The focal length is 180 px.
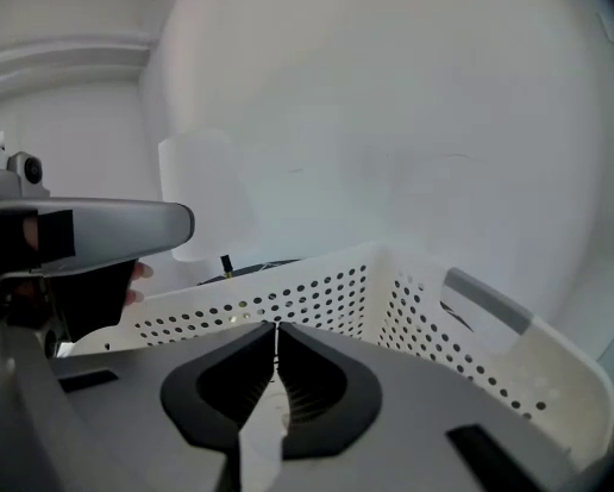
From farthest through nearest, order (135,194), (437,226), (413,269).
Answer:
(135,194)
(437,226)
(413,269)

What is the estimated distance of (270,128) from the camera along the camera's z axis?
1.618ft

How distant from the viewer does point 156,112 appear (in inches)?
28.74

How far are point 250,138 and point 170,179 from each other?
0.449 meters

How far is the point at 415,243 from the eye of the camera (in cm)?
45.5

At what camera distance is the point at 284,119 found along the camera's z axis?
46.2 cm

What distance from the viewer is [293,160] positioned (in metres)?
0.512

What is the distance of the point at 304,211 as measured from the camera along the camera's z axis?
1.888 feet

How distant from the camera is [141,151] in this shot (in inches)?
37.00

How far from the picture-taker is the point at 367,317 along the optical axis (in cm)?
25.5

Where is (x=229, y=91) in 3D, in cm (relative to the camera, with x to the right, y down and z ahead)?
(-26.7, -56.5, 48.4)

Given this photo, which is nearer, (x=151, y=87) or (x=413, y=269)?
(x=413, y=269)

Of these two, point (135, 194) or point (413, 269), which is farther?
point (135, 194)

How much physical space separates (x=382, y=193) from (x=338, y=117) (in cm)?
22.6

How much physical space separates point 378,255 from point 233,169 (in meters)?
0.229

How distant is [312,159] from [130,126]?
152.3 centimetres

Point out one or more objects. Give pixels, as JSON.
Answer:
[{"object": "hairline slit", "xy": [276, 325]}]

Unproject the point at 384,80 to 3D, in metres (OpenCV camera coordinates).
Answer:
(0.194, -0.374, 0.311)
